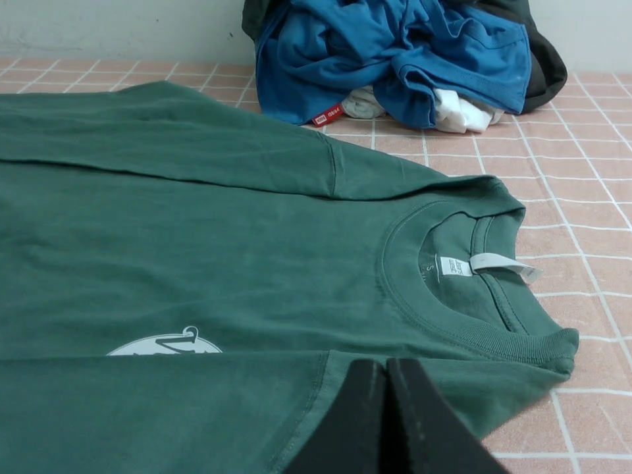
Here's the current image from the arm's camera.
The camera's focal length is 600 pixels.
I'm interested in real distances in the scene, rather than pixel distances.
What's the spatial distance between the spot at pixel (223, 308) and the spot at pixel (92, 258)? Reply in plain English. -> Best guess: 0.107 meters.
Quick one: depth of the spot at pixel (343, 232)? Reply in plain English. -> Estimated at 0.434 meters.
Calculate the distance from the collar located at (478, 330) to the spot at pixel (351, 324). Reply in plain English. -> ~0.075 meters
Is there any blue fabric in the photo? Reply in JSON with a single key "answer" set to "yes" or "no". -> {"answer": "yes"}
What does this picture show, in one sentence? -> A green shirt with its sides folded inward lies on a tiled surface in front of a dark gripper, with a pile of blue, white and black fabric behind it.
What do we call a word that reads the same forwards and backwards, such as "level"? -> It is called a palindrome.
